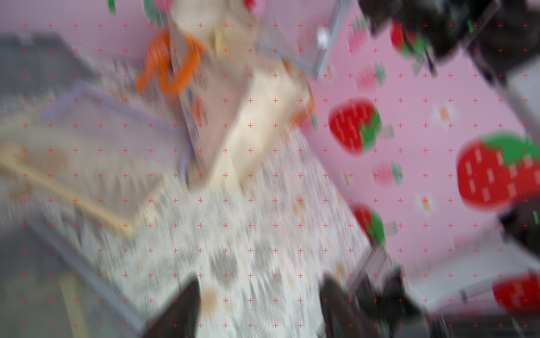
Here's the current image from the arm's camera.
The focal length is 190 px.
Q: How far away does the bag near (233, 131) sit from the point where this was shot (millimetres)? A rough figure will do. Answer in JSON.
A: {"answer_mm": 318}
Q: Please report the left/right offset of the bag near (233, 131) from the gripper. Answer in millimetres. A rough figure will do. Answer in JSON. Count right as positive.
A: {"right_mm": -50}
